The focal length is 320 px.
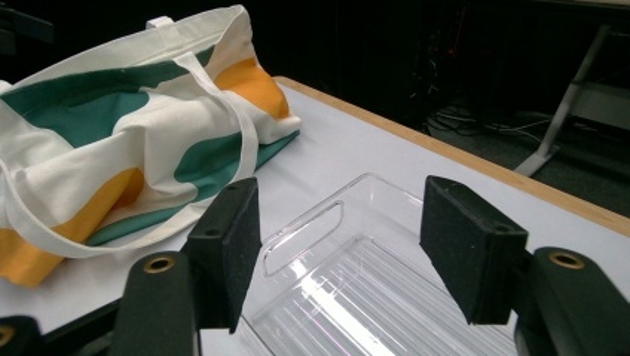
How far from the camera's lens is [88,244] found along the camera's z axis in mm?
315

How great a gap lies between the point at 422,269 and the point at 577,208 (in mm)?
211

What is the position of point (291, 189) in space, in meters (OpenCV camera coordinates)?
(-0.027, 0.014, 0.393)

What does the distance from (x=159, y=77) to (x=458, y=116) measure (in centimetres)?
192.0

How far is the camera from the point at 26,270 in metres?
0.259

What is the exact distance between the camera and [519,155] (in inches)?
63.38

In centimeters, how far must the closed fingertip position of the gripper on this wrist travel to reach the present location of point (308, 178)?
29.8

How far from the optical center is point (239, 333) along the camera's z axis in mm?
254

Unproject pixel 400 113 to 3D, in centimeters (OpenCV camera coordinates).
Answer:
(47.0, -35.2, 176.6)

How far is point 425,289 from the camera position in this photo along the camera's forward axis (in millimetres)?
281

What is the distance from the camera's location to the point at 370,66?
1666 mm

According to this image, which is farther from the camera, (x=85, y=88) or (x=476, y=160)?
(x=476, y=160)

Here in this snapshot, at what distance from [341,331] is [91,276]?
0.234 meters

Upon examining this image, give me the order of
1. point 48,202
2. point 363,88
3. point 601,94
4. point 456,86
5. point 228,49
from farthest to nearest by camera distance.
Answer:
point 456,86 → point 363,88 → point 601,94 → point 228,49 → point 48,202

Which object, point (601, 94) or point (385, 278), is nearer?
point (385, 278)

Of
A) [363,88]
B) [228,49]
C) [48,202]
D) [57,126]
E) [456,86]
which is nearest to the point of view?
[48,202]

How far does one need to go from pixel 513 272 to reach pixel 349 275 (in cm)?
23.4

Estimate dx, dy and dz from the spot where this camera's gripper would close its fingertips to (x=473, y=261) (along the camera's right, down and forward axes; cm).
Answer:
(2.8, 1.3, -3.8)

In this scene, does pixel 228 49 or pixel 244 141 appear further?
pixel 228 49

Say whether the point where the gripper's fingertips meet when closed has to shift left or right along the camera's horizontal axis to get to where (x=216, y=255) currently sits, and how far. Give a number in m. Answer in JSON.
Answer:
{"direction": "left", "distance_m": 0.030}

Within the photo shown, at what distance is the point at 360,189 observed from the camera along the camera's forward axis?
0.915 feet

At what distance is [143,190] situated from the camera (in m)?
0.342

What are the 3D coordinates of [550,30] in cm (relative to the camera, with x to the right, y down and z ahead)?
(114.9, -71.9, 156.0)

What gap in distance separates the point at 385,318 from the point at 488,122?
70.54 inches

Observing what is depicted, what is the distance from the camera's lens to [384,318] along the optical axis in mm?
261

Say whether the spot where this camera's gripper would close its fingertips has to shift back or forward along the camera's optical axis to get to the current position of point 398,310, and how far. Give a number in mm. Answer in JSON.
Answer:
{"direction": "forward", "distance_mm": 153}

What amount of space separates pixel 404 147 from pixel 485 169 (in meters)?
0.108
